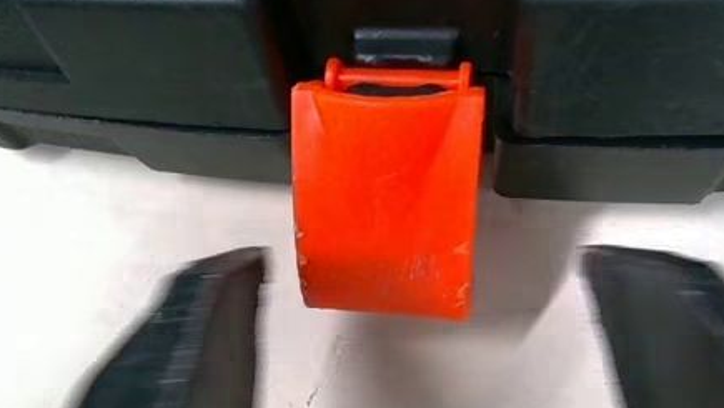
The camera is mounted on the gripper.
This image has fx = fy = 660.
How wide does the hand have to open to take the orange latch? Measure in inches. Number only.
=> 1.0
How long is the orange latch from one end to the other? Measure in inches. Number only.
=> 1.5
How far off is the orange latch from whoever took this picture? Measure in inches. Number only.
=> 3.5
